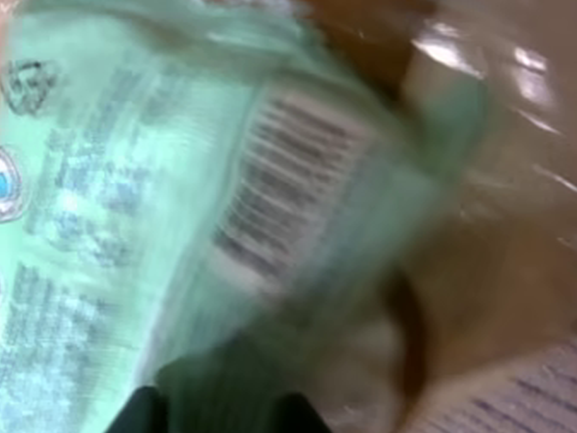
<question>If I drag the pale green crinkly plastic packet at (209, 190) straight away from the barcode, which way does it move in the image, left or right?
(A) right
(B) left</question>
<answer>(B) left</answer>
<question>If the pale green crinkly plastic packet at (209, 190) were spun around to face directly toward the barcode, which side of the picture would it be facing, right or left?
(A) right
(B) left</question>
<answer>(A) right</answer>
